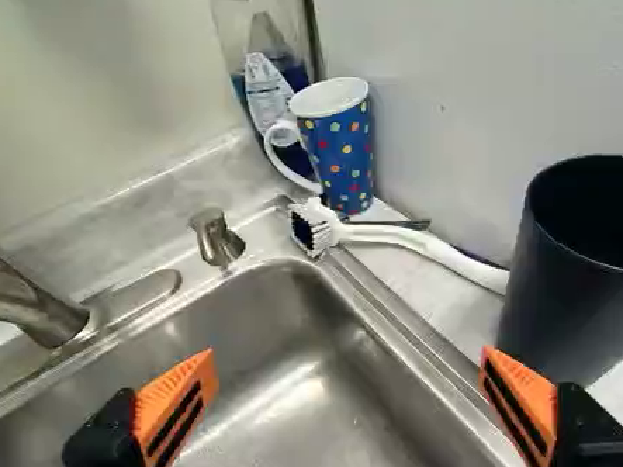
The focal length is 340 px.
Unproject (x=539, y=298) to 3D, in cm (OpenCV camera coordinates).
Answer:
(12.4, 3.5, 16.7)

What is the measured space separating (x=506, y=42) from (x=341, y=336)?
0.33 m

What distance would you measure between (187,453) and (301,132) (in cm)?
45.1

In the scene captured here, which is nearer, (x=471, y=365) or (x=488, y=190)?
(x=471, y=365)

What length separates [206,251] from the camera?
429 millimetres

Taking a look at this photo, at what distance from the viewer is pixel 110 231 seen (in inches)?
17.90

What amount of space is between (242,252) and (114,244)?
0.17m

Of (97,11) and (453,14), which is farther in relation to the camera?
(97,11)

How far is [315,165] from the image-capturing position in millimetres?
411

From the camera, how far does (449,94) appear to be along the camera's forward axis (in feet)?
0.96

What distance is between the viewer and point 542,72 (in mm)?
215

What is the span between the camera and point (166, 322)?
1.310ft

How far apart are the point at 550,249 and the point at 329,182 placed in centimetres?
29.1

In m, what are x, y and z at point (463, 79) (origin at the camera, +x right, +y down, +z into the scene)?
(0.121, -0.121, 0.273)

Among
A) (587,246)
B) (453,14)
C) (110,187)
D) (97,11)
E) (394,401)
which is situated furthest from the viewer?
(110,187)

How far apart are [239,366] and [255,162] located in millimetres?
293

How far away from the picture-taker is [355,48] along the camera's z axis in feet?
1.25

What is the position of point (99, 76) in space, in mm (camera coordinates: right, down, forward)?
(-225, -165, 407)

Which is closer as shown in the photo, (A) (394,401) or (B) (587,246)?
(B) (587,246)

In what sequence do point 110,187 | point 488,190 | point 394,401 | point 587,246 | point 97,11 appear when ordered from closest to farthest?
point 587,246 < point 488,190 < point 394,401 < point 97,11 < point 110,187

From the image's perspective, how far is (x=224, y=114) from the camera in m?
0.49

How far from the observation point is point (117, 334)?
1.274 ft

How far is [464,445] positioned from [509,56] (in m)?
0.29
